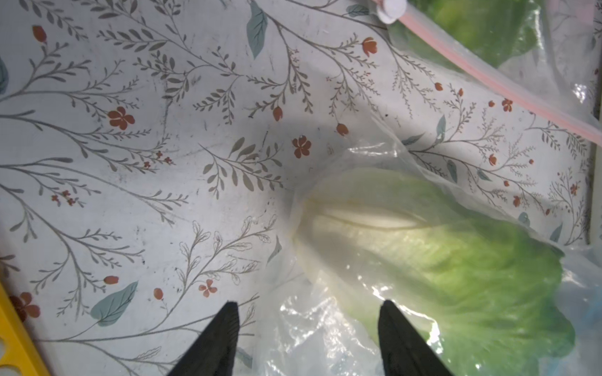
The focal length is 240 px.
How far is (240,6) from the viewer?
0.178 m

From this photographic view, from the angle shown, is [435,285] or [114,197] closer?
[435,285]

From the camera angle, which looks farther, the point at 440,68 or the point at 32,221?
the point at 440,68

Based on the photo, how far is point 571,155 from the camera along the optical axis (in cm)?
27.8

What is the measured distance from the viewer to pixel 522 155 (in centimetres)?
25.9

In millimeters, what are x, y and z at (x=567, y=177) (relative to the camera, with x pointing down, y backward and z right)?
(-12, -278, 319)

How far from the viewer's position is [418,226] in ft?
0.425

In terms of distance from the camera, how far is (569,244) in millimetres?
283

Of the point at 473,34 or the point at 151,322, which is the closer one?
the point at 473,34

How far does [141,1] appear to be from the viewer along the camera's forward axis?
0.533 ft

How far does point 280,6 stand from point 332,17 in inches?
1.72

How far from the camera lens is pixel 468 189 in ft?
0.793

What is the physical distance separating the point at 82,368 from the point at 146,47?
0.207 m

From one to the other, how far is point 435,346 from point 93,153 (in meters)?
0.239

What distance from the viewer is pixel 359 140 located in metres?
0.209

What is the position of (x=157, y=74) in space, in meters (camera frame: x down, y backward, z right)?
(-0.075, -0.168, -0.100)
